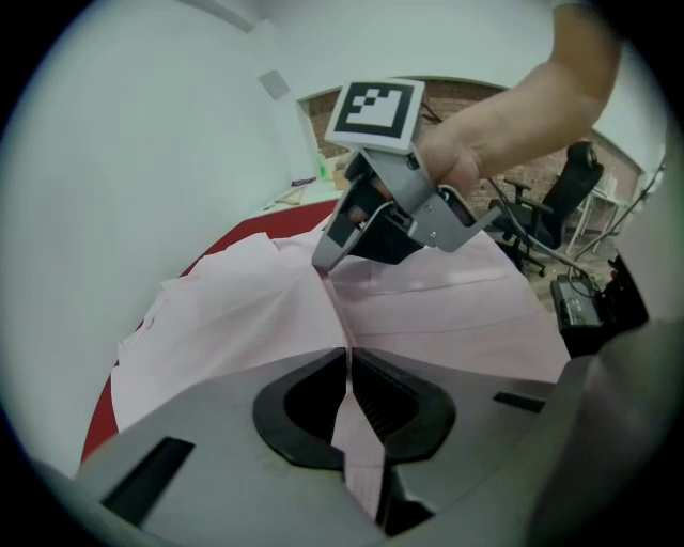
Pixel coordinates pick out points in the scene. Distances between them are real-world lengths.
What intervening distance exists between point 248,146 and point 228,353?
100.4 cm

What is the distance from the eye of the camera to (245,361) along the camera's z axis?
0.458 ft

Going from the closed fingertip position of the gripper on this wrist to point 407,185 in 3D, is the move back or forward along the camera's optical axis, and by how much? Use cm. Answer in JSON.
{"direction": "back", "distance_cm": 2.0}

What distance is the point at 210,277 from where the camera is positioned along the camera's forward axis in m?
0.285

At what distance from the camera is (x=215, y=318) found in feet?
0.613

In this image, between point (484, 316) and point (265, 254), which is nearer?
point (484, 316)

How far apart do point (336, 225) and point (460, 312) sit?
14.6 cm

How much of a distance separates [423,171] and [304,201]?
623 mm

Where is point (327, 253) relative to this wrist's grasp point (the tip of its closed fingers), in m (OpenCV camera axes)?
(-0.025, -0.069, 0.038)

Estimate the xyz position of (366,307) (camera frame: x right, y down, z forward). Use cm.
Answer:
(2.1, 3.9, 16.9)

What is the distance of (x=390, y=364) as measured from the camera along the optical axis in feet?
0.261

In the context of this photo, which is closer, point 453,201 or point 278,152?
point 453,201

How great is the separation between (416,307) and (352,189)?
12.7cm

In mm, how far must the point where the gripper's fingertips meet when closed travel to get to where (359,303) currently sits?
67

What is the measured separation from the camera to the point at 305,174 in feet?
3.701

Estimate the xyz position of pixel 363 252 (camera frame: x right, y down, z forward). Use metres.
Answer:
(0.017, -0.017, 0.151)

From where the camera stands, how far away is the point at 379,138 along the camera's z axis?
0.272 ft

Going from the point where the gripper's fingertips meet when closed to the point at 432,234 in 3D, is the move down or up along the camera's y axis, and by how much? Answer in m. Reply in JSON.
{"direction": "up", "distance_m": 0.079}

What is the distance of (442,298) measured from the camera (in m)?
0.158

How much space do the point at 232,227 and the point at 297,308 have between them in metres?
0.672

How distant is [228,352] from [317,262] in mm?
142

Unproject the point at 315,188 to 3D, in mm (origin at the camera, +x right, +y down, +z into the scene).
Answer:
(-161, -434, 788)

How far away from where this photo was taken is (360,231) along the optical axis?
0.123 meters

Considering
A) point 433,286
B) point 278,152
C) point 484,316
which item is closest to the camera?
point 484,316

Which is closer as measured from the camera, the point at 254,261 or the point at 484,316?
the point at 484,316

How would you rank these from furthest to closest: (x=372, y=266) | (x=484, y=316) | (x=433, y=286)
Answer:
(x=372, y=266)
(x=433, y=286)
(x=484, y=316)

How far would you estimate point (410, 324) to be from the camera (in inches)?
5.64
